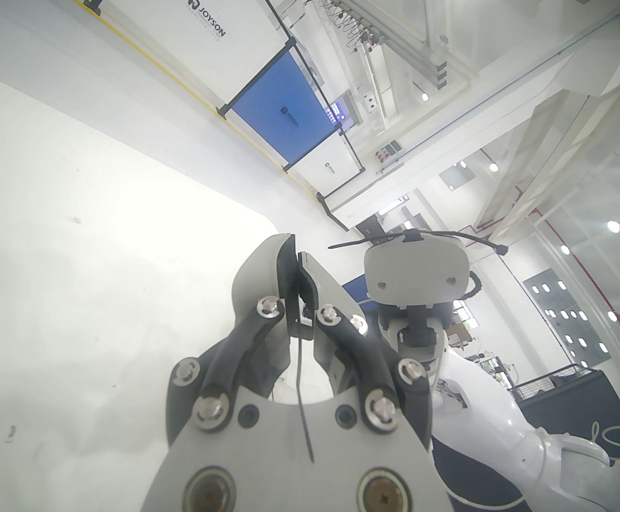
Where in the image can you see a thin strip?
[298, 382]

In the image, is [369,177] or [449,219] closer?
[369,177]

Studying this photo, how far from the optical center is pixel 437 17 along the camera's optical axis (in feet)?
10.505

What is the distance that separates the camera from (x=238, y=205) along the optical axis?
23.03 inches

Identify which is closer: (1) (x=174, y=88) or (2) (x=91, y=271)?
(2) (x=91, y=271)

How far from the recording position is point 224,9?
6.614 ft

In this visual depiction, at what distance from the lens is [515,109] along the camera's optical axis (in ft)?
11.168

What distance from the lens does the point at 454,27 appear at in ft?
11.013

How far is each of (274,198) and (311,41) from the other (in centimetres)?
311.6

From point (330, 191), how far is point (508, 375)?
5156mm

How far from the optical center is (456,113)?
3.583m

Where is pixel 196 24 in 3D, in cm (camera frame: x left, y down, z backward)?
(100.3, -221.9, -205.4)

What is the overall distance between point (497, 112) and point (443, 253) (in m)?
4.974

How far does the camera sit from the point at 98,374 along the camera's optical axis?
0.199m

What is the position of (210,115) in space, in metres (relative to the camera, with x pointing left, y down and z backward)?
(1.039, -1.602, -2.587)

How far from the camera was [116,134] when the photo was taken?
130.5 cm

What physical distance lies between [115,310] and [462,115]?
4.892 metres

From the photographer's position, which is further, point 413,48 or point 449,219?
point 449,219
